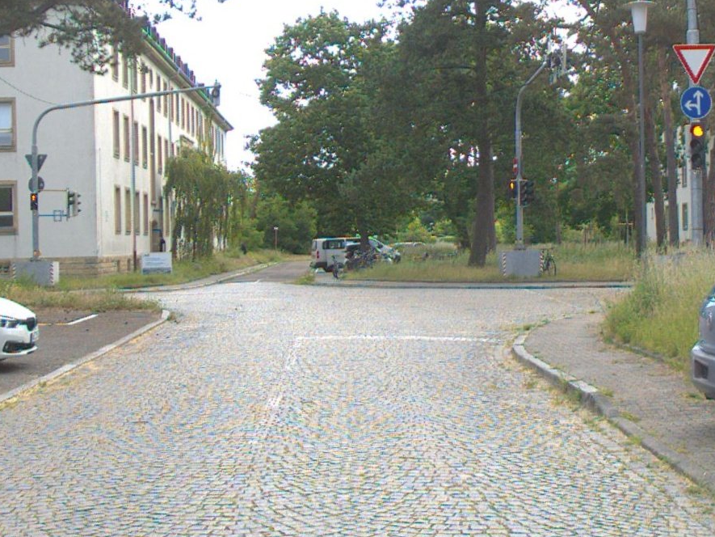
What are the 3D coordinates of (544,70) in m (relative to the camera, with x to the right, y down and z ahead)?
(6.67, -6.73, 46.35)

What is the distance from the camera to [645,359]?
1553 centimetres

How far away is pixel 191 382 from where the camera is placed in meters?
15.4

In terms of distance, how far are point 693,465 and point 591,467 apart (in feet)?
2.37

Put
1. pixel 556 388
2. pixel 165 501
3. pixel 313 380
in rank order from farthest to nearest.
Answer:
1. pixel 313 380
2. pixel 556 388
3. pixel 165 501

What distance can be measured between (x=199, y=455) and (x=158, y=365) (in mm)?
7955

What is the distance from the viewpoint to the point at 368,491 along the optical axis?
8.19 m

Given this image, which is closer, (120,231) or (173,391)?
(173,391)

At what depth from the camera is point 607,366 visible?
14921mm

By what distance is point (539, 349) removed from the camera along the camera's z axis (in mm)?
17836

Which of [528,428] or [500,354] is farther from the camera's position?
[500,354]

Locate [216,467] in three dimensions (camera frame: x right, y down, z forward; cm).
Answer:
(-100, 135, 938)

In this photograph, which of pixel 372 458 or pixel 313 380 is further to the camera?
pixel 313 380

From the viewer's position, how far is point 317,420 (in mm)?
11617

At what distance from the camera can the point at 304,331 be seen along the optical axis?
76.7 ft

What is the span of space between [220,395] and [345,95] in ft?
169

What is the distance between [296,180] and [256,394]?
52511 millimetres

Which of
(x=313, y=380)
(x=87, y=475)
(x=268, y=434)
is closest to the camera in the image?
(x=87, y=475)

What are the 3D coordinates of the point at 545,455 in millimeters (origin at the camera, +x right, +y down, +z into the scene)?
(1385, 1310, 9590)

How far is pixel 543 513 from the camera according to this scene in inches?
297

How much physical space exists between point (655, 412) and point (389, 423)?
2450 millimetres

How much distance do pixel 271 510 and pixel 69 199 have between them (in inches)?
2030

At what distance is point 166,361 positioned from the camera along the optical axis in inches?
718
